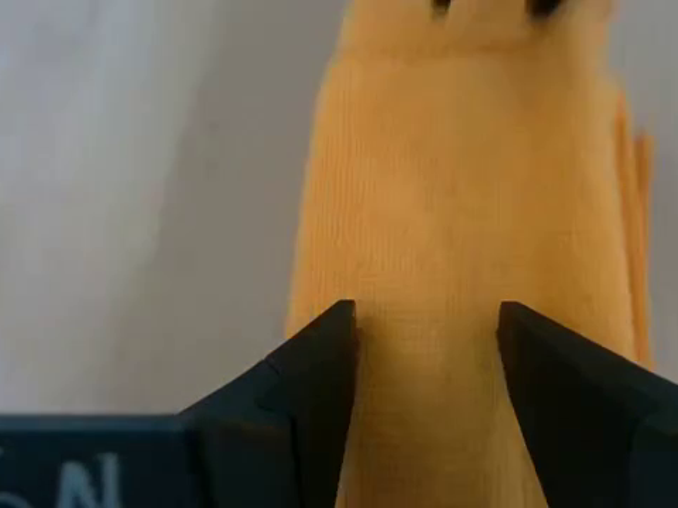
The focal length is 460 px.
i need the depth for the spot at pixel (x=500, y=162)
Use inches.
4.6 in.
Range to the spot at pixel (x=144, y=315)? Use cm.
15.2 cm.
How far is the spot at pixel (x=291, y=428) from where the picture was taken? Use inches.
2.6 in.
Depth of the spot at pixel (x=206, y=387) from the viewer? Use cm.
14.4 cm.
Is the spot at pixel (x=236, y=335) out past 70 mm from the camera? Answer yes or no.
Yes.
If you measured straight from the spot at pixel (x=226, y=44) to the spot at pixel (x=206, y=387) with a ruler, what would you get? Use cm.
12.6 cm.
